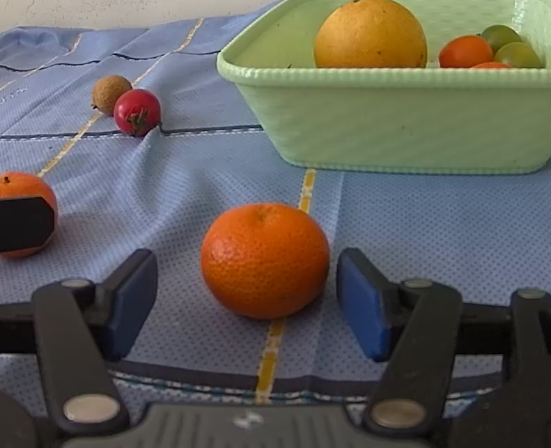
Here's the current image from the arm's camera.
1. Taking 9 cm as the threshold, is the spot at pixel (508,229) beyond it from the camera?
yep
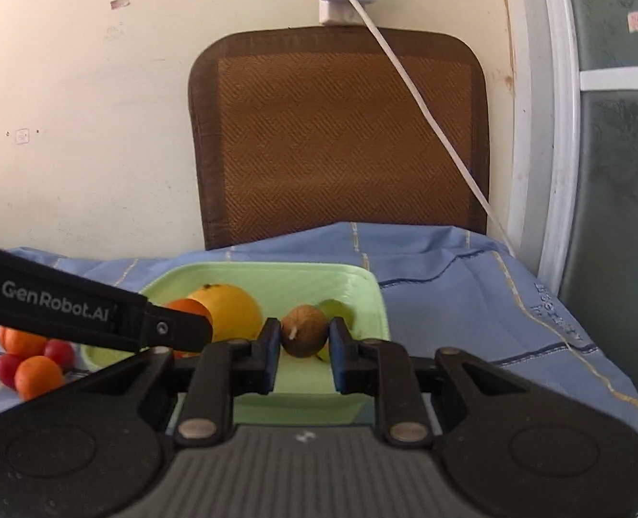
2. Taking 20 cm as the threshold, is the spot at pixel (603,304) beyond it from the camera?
yep
